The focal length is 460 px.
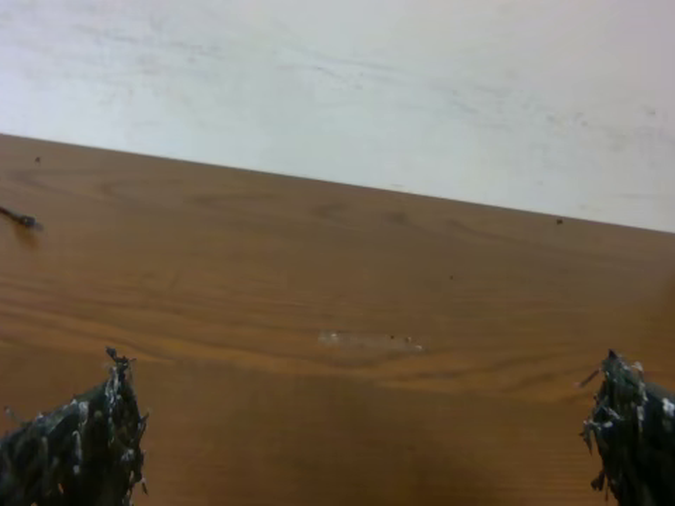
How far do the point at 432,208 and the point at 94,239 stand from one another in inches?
14.99

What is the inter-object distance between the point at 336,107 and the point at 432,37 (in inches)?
5.37

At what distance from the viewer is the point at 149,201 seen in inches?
19.77

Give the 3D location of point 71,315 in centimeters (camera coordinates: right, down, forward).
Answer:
(-19.6, 4.6, 34.3)

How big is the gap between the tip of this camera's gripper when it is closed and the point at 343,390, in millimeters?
226

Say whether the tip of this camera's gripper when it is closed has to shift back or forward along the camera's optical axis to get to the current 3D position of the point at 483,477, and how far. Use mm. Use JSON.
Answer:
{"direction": "forward", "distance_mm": 174}

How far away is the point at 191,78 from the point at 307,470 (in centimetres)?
46.3

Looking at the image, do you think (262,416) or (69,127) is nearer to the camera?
(262,416)

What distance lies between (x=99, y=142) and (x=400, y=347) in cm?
47.3

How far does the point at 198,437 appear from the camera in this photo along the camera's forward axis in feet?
0.886

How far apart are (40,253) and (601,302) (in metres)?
0.526

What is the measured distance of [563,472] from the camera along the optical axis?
276 mm

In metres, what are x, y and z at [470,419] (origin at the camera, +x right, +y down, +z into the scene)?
(0.090, 0.113, 0.305)

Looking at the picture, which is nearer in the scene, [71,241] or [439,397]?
[439,397]

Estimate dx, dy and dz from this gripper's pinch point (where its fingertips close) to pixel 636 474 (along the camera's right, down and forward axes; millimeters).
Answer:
(47, 4, -20)

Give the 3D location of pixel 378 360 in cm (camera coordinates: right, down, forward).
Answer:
(3.1, 8.1, 34.1)

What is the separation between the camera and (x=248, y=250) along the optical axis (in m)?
0.446

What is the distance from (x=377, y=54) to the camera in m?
0.527

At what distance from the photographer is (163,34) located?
0.523 meters

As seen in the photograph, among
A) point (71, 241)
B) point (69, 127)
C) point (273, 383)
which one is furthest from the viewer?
point (69, 127)

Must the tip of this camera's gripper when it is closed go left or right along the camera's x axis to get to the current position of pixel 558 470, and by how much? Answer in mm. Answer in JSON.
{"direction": "right", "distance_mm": 135}

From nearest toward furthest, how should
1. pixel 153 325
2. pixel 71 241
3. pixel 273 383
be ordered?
pixel 273 383 < pixel 153 325 < pixel 71 241

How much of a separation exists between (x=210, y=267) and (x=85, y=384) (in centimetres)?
14.7

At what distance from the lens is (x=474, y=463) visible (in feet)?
0.907

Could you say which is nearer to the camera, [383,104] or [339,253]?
[339,253]

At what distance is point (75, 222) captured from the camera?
44.8cm

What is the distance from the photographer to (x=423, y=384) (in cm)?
32.7
